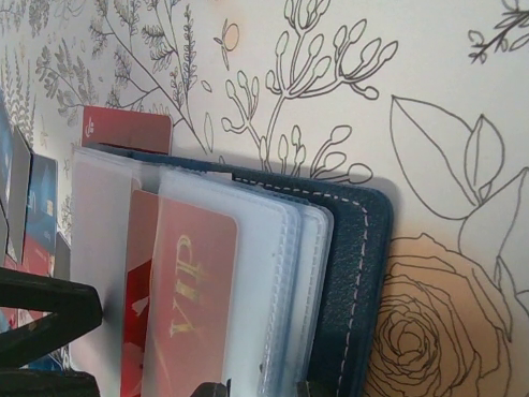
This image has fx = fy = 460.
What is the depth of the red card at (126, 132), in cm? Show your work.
Actual span ~ 1.3 cm
Edge pixels: (125, 147), (128, 112)
Span in pixels = sqrt((128 - 125)**2 + (147 - 112)**2) = 35 px
Distance from the camera = focal length * actual span / span in pixels = 460 * 1.3 / 35 = 17.1 cm
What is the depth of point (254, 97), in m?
0.115
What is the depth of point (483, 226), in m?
0.072
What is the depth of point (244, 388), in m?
0.106
